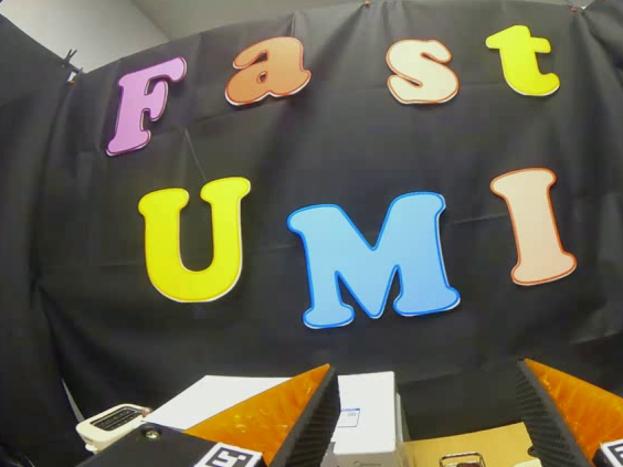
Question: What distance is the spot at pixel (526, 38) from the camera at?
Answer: Estimated at 0.740m.

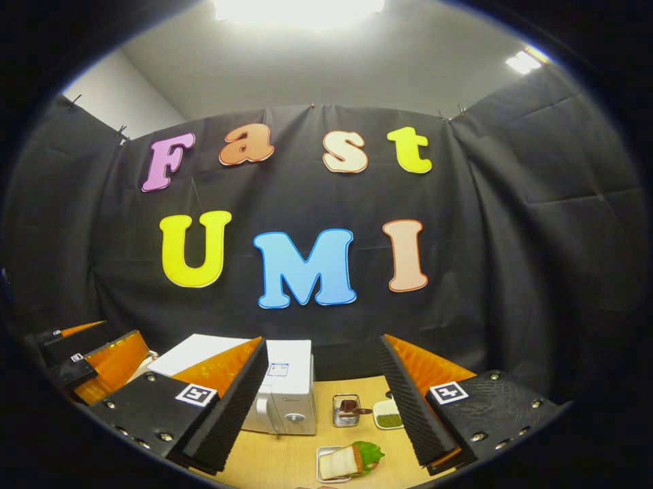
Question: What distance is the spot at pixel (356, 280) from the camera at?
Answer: Estimated at 0.744m.

